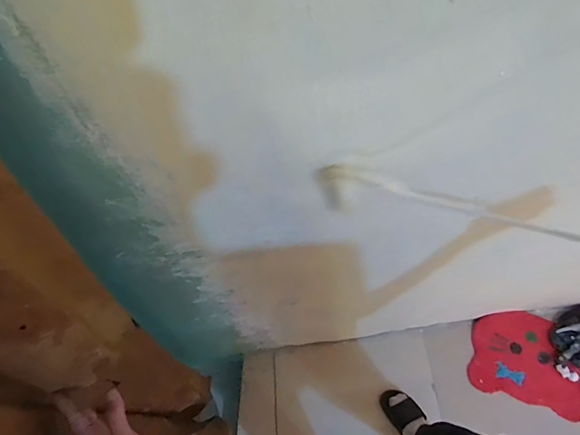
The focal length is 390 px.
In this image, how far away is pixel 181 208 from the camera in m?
0.559

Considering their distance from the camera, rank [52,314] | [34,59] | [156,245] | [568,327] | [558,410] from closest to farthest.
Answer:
1. [34,59]
2. [52,314]
3. [156,245]
4. [558,410]
5. [568,327]

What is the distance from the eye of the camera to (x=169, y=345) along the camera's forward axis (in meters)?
1.500

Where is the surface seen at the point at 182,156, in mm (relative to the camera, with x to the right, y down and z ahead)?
(-126, -71, 458)

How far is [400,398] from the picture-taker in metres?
1.415

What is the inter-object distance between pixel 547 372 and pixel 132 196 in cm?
159.7

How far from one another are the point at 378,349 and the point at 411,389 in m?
0.181

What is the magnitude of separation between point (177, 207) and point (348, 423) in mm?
1183

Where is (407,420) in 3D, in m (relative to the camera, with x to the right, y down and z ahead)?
(0.414, 0.714, 1.365)

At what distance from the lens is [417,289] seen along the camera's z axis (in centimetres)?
154.7

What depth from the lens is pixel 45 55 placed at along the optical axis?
1.056ft

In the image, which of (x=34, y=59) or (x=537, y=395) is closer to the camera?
(x=34, y=59)

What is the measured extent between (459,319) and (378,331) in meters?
0.331

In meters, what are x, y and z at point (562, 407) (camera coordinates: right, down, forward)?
(0.971, 0.675, 1.371)

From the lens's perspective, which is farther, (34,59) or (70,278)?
(70,278)

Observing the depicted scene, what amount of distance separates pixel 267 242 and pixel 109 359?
0.292 metres

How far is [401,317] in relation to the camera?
5.022 ft

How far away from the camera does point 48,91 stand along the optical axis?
0.352m

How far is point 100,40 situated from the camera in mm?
321

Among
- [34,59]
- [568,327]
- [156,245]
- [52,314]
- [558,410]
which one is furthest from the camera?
[568,327]

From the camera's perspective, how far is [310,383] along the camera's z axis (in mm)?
1470

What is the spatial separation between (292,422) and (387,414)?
346 millimetres

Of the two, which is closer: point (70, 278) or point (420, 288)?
point (70, 278)
